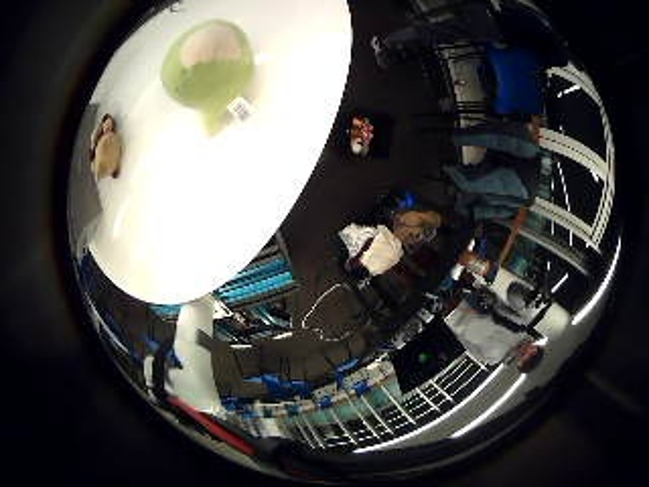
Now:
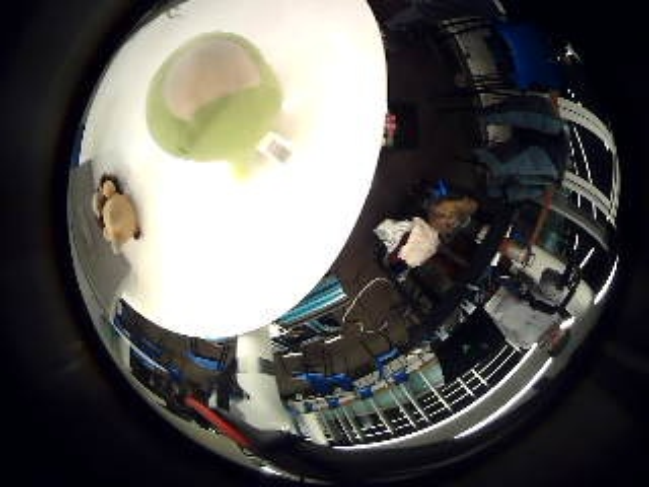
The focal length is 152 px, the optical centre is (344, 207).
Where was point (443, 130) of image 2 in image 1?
[418, 148]
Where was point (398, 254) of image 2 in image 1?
[360, 260]
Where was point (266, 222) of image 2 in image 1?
[219, 174]
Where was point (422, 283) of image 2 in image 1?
[383, 291]
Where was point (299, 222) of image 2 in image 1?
[247, 180]
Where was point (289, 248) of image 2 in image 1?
[234, 205]
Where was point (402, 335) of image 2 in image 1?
[363, 347]
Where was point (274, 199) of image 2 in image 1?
[230, 154]
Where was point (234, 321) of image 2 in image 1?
[177, 284]
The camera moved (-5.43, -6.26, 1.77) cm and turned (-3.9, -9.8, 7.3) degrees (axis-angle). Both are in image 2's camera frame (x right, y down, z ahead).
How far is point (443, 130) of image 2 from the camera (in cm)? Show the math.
Match in image 1: (418, 148)
Lens distortion: too large to triangulate
Depth: about 115.0 cm
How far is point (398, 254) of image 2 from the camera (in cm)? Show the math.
Match in image 1: (360, 260)
Lens distortion: small
With the camera's turn undone = (360, 260) rotated by (3.9, 9.8, -7.3) degrees = (393, 246)
Parallax in y = 246 - 254 = -8 px, too small to triangulate
Depth: about 105.0 cm
